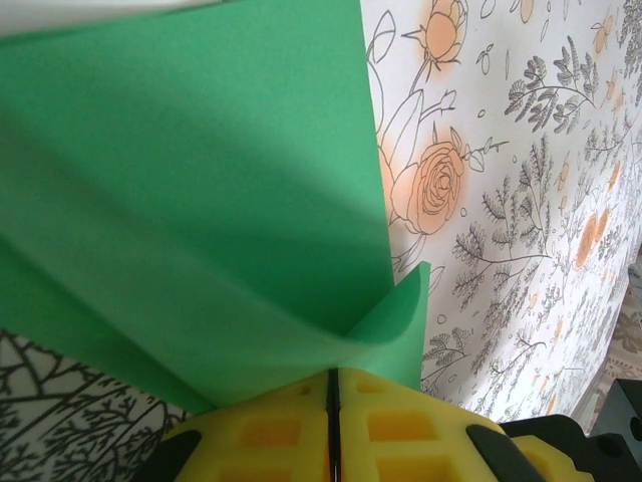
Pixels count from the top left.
Kindly provide the distance between pixel (324, 310) and pixel (234, 339). Measure in millimetres. Return JSON.
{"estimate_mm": 25}
What is the distance between pixel (347, 81) and pixel (519, 87), measured point to point? Measure in millimetres. Return JSON.
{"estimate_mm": 84}
Ranking pixel (134, 401) and pixel (324, 310) by distance from the camera, which comes out farther? Return JSON.
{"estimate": "pixel (324, 310)"}
Estimate how far from the lens pixel (519, 87) is. Measure in millimetres. Return JSON.
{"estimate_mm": 129}
Where along the depth axis is pixel (237, 301), counting from the camera? Measure in millimetres. Return JSON.
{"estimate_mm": 67}
